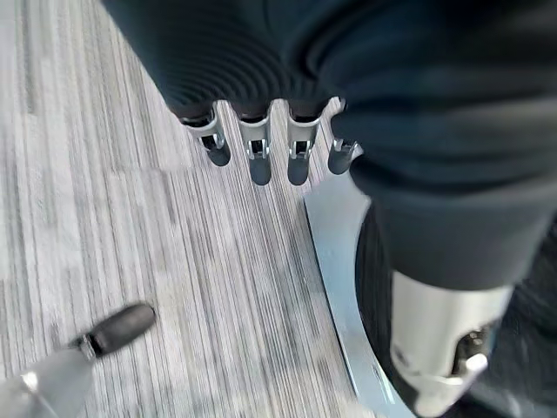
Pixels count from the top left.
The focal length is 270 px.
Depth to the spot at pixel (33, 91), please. It's about 21.3 inches away.
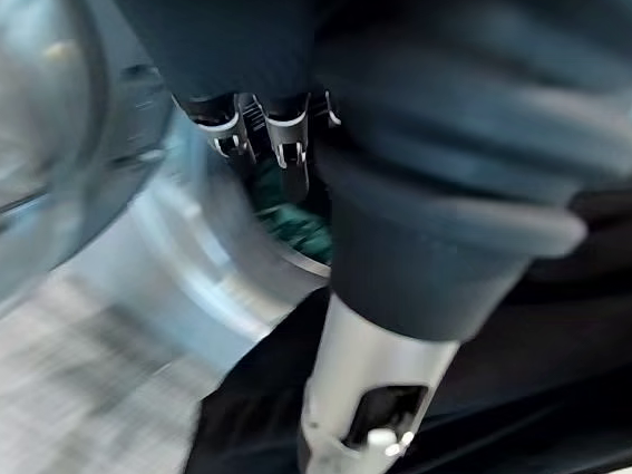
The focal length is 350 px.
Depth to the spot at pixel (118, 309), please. It's about 22.8 inches away.
